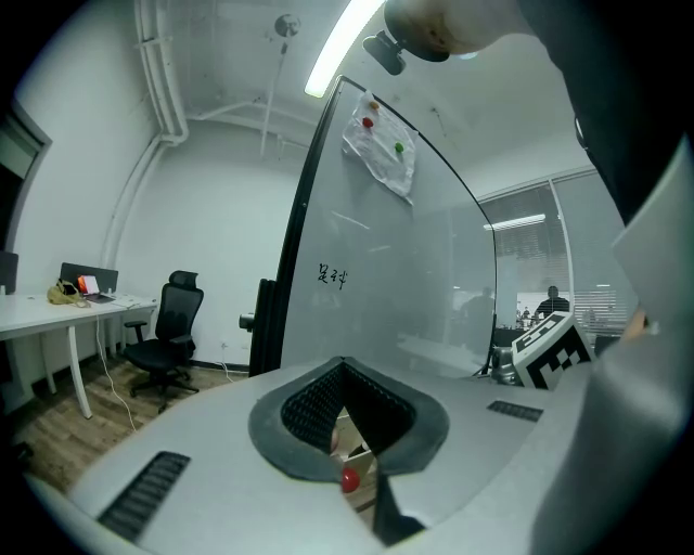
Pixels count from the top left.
please estimate depth for point (330, 318)
a. 23.7 centimetres
b. 5.1 centimetres
c. 11.0 centimetres
d. 50.9 centimetres
Answer:
a.
How far is point (384, 275) from where the picture was taken?
a. 29.5 centimetres
b. 141.6 centimetres
c. 64.7 centimetres
Answer:
a.
Point (463, 224) or point (233, 377), farther from camera?
a. point (463, 224)
b. point (233, 377)
Answer:
b.
What's nearer the camera in this picture, point (259, 351) or point (460, 163)?
a. point (460, 163)
b. point (259, 351)
Answer:
b.
Distance of point (485, 368) relative to point (259, 351)?
a. 199.0 centimetres
b. 123.1 centimetres
Answer:
b.
Can you tell how far point (485, 368) is from the camera?
a. 106.6 centimetres
b. 75.9 centimetres
Answer:
b.
